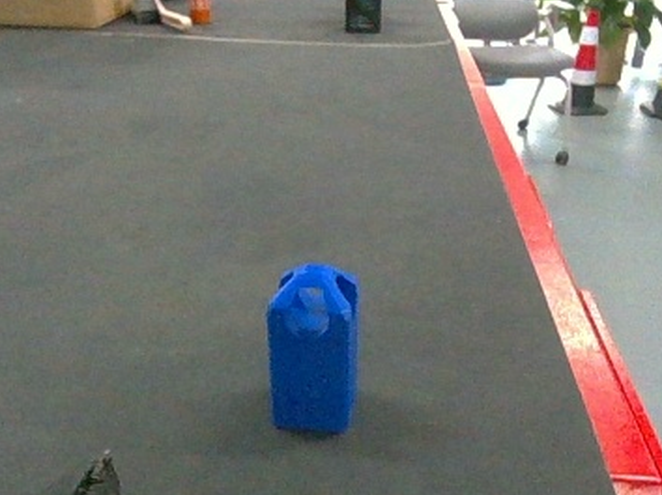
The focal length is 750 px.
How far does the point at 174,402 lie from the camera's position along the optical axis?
46.3 centimetres

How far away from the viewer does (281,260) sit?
0.650m

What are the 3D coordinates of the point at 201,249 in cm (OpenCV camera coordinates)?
(-11.5, 0.3, 67.2)

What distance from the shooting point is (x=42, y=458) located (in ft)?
1.363

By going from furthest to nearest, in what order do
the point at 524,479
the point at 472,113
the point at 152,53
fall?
the point at 152,53 → the point at 472,113 → the point at 524,479

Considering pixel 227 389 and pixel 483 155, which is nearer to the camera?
pixel 227 389

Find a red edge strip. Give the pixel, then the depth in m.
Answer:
(569, 340), 0.542 m

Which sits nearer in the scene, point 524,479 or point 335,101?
point 524,479

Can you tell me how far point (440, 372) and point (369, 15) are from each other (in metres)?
1.278

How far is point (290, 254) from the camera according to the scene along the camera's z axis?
666 mm

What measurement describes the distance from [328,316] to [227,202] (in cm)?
39.7

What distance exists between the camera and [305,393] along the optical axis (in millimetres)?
423

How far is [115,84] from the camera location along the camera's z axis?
3.919 feet

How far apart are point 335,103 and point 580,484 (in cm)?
80.5

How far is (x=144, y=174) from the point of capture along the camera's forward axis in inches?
33.36

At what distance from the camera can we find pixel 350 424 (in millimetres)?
443

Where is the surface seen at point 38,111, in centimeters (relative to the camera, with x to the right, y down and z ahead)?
(-40.2, -18.6, 105.9)

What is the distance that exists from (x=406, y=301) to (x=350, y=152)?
0.380 meters
